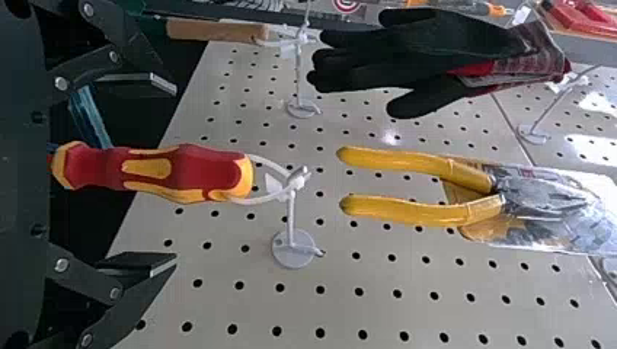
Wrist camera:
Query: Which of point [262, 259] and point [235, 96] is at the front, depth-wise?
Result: Of point [262, 259] and point [235, 96], the shallower in depth is point [262, 259].
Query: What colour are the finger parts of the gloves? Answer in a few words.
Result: Black
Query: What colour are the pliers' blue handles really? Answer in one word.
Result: Yellow
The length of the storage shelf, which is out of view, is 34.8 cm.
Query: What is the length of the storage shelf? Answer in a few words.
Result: 34.8 cm
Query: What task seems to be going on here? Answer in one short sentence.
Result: A gripper seems to be picking or placing a tool on a pegboard.
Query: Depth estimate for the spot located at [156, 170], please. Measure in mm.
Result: The camera is separated from the spot located at [156, 170] by 162 mm.
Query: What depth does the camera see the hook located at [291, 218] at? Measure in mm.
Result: The hook located at [291, 218] appears at a camera distance of 204 mm.
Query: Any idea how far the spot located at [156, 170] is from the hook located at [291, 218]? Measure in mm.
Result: The distance separating the spot located at [156, 170] and the hook located at [291, 218] is roughly 85 mm.
